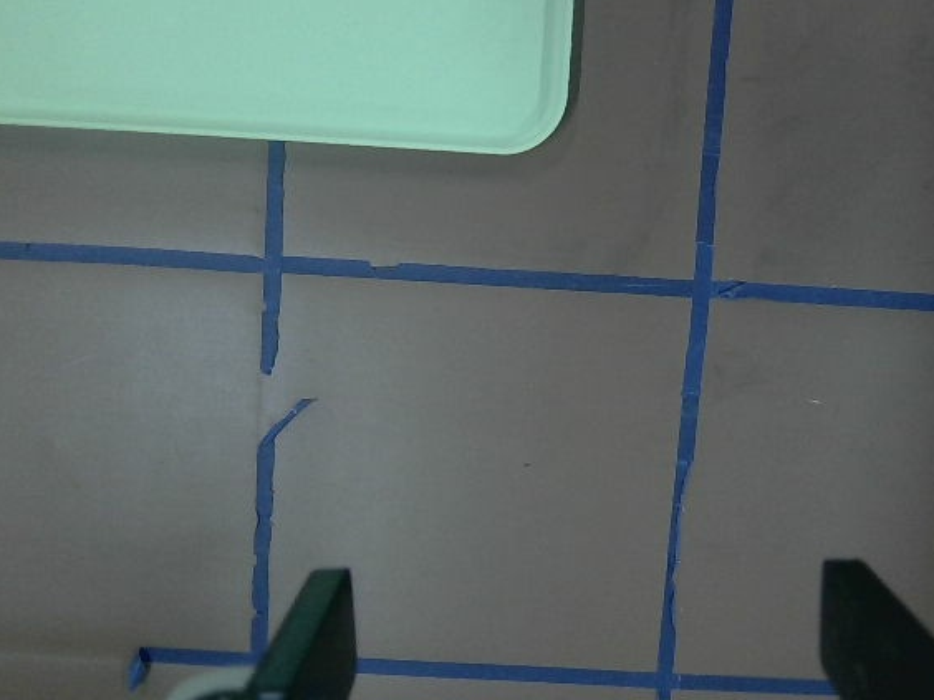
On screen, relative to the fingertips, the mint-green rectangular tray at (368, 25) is higher.
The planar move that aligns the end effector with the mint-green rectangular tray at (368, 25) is 3.9 in to the left and 7.1 in up.
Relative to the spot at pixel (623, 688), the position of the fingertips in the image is higher.
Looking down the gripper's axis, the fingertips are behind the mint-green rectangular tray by 10.8 in.
